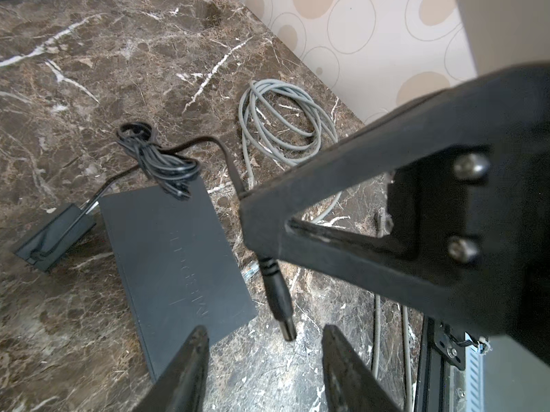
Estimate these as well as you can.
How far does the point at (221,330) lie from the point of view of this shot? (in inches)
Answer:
8.4 in
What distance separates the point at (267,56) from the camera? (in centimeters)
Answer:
48.1 cm
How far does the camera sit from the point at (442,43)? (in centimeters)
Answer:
47.0 cm
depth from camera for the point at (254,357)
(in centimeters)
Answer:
24.1 cm
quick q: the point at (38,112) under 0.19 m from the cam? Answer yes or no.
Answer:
no
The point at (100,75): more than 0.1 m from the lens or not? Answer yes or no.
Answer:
yes
